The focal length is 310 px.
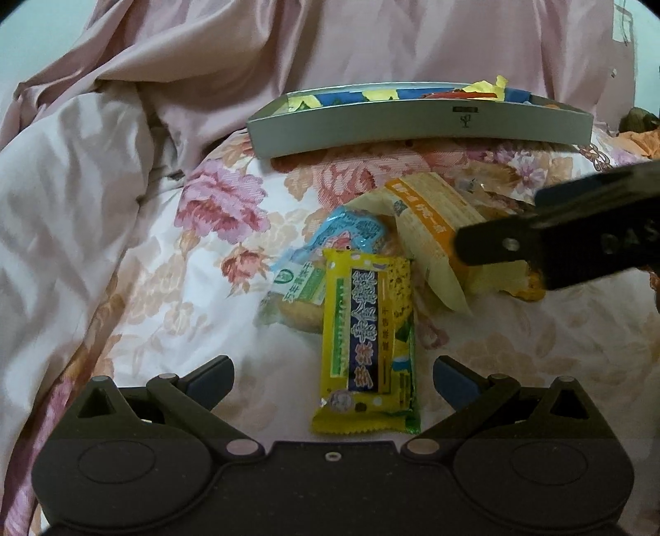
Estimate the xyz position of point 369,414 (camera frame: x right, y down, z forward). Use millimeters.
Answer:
(18, 66, 144)

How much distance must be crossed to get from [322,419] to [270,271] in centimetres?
13.5

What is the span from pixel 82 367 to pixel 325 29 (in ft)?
1.974

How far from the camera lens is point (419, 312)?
0.660ft

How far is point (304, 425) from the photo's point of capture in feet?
0.482

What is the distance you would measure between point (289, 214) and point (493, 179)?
0.661 feet

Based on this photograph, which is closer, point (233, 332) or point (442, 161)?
point (233, 332)

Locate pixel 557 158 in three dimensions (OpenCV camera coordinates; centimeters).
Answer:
(23.3, -13.0, 23.8)

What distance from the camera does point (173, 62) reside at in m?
0.247

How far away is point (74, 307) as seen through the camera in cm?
17.2

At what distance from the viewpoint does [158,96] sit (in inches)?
11.16

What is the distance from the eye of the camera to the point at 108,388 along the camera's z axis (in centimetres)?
7.2

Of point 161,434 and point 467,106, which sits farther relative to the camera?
point 467,106

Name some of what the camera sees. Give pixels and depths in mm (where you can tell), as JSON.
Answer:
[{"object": "cream-and-orange pack", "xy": [433, 242], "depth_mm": 171}, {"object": "blue-green pack", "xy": [331, 243]}, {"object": "floral bedspread", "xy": [186, 309], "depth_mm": 227}, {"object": "yellow pack", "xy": [368, 343], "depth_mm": 159}, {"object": "grey tray", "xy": [412, 123], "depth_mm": 221}, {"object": "rumpled pink quilt", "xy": [103, 186], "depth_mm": 217}]

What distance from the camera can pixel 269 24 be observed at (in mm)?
311

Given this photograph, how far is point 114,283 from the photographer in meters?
0.226

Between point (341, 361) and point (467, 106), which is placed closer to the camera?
point (341, 361)

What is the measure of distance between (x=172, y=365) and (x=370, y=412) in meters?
0.137
